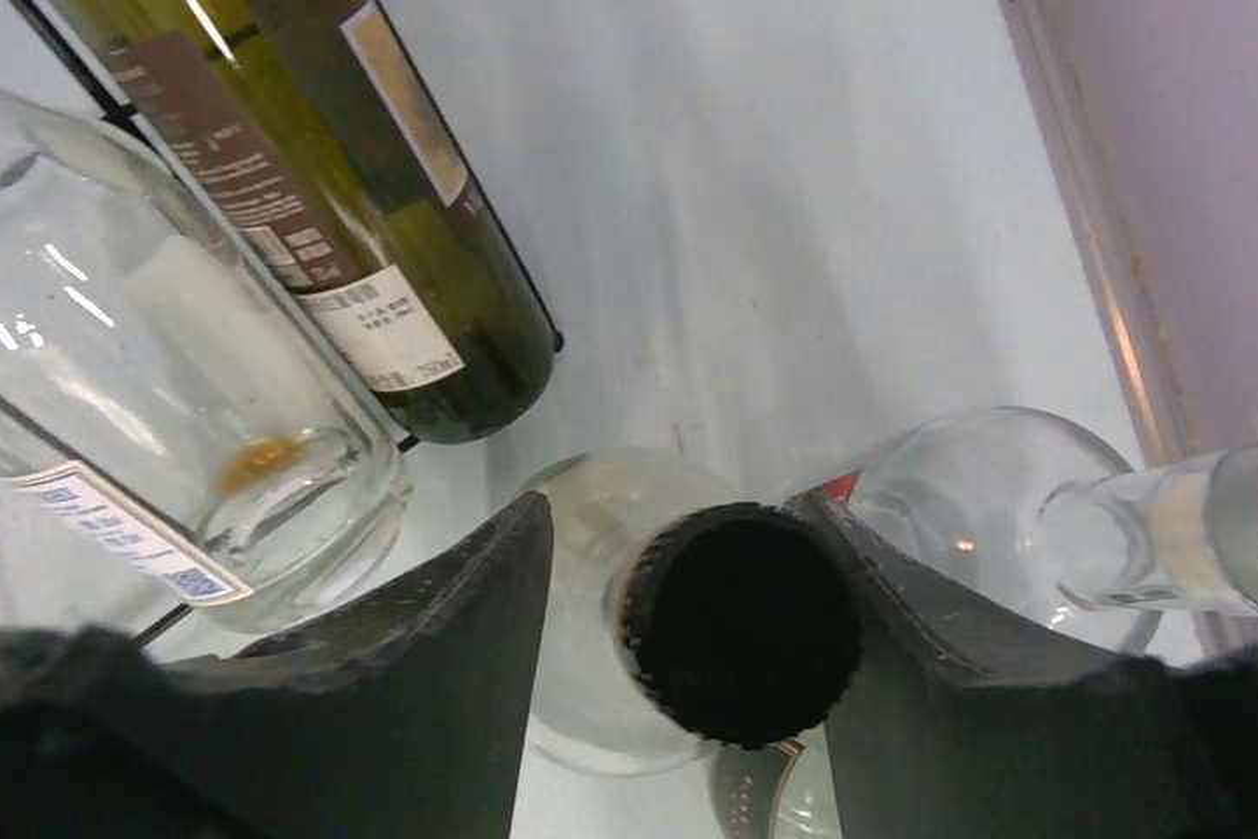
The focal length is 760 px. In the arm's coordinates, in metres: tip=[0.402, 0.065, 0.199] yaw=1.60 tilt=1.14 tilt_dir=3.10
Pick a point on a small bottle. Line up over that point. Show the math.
Small bottle: at (137, 388)
Where the gripper would land: (610, 567)
Error right in the picture: about -0.142 m
Error up in the picture: about 0.042 m
Picture right, in the arm's axes = (cos(yaw), sin(yaw)) = (cos(1.60), sin(1.60)) = (-0.029, 1.000)
Picture up, in the arm's axes = (-sin(yaw), cos(yaw)) = (-1.000, -0.029)
Move = error right * picture right + error up * picture up = -0.142 * (-0.029, 1.000) + 0.042 * (-1.000, -0.029) = (-0.038, -0.143) m
Goal = tip + move = (0.402, 0.065) + (-0.038, -0.143) = (0.364, -0.078) m
Length of the move = sqrt((-0.038)^2 + (-0.143)^2) = 0.148 m
Lined up before moving (within 0.02 m)? 0.148 >= 0.02, so no
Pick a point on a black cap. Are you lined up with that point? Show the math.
Black cap: at (738, 619)
Where the gripper would land: (610, 567)
Error right in the picture: about -0.001 m
Error up in the picture: about -0.021 m
Picture right, in the arm's axes = (cos(yaw), sin(yaw)) = (cos(1.60), sin(1.60)) = (-0.029, 1.000)
Picture up, in the arm's axes = (-sin(yaw), cos(yaw)) = (-1.000, -0.029)
Move = error right * picture right + error up * picture up = -0.001 * (-0.029, 1.000) + (-0.021) * (-1.000, -0.029) = (0.021, 0.000) m
Goal = tip + move = (0.402, 0.065) + (0.021, 0.000) = (0.423, 0.065) m
Length of the move = sqrt(0.021^2 + 0.000^2) = 0.021 m
Lined up (within 0.02 m)? 0.021 >= 0.02, so no
